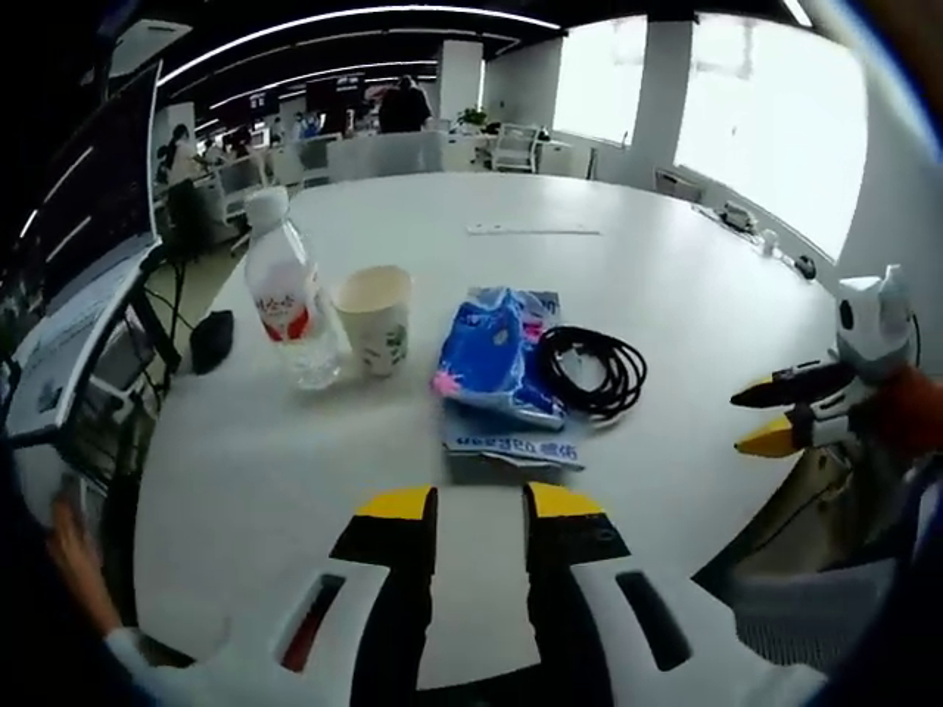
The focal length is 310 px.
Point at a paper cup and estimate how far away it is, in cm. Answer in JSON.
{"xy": [377, 287], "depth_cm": 25.5}
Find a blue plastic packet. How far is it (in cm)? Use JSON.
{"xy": [486, 361], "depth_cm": 26.0}
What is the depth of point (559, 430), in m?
0.236
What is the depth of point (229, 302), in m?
0.348
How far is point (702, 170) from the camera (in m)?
1.870
